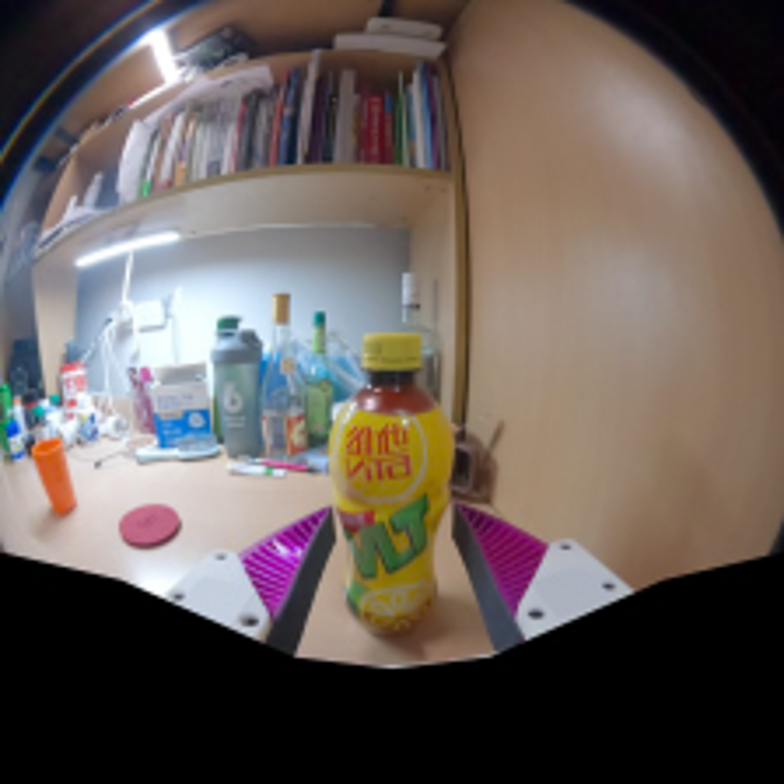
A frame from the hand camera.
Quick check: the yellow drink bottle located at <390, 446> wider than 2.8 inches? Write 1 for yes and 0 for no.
0
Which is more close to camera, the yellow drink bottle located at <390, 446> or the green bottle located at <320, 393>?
Comparing the yellow drink bottle located at <390, 446> with the green bottle located at <320, 393>, the nearer to the camera is the yellow drink bottle.
